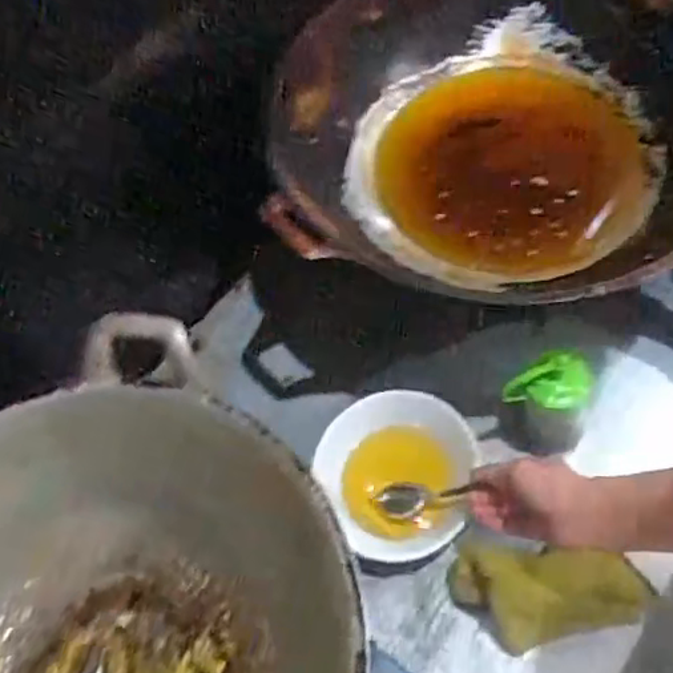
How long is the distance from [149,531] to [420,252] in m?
0.336

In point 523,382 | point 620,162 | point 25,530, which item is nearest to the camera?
point 25,530

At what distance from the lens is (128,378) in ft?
1.986

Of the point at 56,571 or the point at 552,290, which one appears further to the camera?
the point at 552,290

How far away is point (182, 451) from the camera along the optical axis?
0.634m

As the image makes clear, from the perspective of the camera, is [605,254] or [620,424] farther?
[620,424]

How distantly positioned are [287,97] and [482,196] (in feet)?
0.757

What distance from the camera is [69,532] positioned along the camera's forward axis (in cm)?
63.0

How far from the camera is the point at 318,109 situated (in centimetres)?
83.0

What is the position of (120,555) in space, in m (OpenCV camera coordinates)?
(-0.166, 0.168, 0.642)

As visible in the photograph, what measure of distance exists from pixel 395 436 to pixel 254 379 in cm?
19.5

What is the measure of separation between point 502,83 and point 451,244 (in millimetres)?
233

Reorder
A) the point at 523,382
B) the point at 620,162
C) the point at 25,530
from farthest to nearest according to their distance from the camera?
the point at 620,162, the point at 523,382, the point at 25,530

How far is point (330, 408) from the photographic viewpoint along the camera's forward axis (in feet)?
2.813

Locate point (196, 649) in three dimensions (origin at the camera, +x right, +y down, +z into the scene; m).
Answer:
(-0.102, 0.231, 0.616)

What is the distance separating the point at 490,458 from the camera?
0.784 m

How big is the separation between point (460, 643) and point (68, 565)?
344 millimetres

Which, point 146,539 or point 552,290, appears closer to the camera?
point 146,539

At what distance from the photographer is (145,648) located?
2.039ft

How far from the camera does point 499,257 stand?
746mm

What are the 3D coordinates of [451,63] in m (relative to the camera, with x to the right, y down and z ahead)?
(0.131, -0.312, 0.855)

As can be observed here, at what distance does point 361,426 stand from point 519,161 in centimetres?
31.8

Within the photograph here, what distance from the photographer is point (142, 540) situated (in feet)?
2.115
